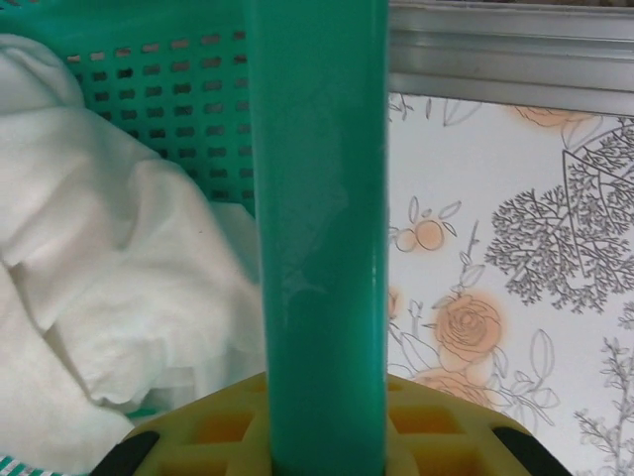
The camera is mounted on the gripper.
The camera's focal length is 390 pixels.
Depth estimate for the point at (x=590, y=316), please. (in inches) The depth is 5.9 inches.
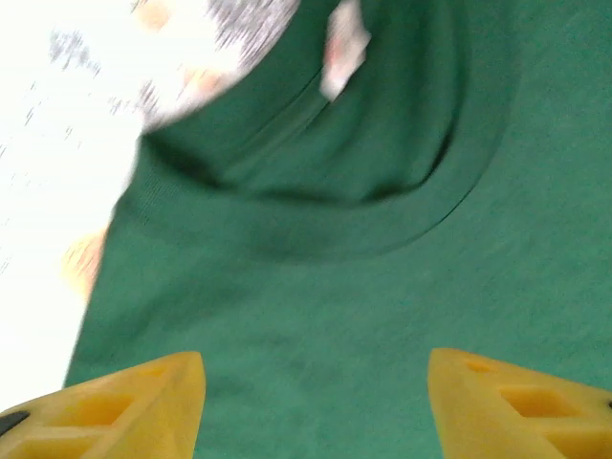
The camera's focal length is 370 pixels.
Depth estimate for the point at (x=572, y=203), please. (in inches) The depth is 7.7 inches.
